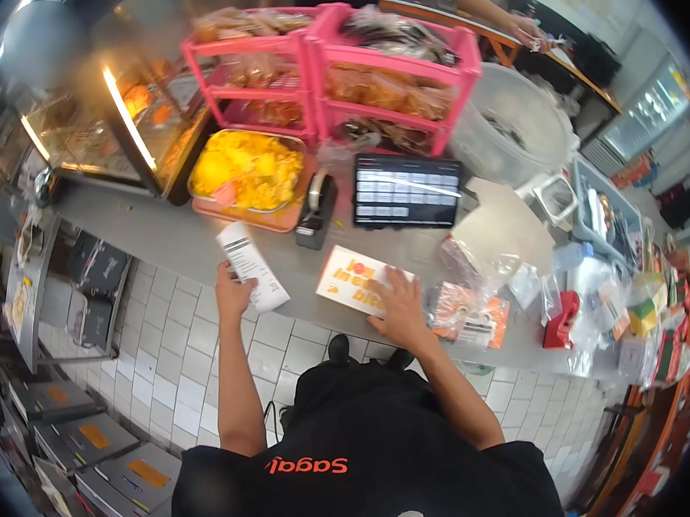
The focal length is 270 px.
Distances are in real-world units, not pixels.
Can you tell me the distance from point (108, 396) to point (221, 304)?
2.19 metres

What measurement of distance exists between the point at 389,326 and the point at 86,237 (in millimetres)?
1535

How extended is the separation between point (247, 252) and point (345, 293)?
23.8cm

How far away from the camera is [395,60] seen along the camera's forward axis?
0.36 m

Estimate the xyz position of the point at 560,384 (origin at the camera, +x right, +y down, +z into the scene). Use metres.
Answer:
(1.535, 0.893, 1.246)

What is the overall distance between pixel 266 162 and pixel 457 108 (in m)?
0.42

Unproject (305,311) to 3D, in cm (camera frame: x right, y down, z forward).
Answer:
(-8.8, 11.9, 58.2)

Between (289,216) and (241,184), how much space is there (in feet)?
0.46

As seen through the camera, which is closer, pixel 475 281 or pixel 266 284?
pixel 475 281

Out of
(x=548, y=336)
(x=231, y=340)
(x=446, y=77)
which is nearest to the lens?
(x=446, y=77)

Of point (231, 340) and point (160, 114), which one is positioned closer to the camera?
point (231, 340)

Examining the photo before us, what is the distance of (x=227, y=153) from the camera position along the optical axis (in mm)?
571

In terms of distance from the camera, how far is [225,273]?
513 millimetres

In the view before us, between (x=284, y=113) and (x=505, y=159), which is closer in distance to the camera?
(x=505, y=159)

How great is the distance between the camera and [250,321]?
4.559 feet

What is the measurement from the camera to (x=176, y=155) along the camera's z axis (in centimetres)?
52.5

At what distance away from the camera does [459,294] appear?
1.687 ft

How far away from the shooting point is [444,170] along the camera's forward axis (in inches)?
21.34

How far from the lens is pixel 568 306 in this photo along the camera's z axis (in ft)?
1.61

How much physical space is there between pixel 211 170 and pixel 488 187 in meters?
0.65

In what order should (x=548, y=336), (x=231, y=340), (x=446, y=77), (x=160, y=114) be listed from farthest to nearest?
(x=548, y=336) > (x=160, y=114) > (x=231, y=340) > (x=446, y=77)

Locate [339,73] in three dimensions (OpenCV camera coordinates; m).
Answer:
(-0.007, -0.366, 0.434)

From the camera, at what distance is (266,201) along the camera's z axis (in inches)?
22.24
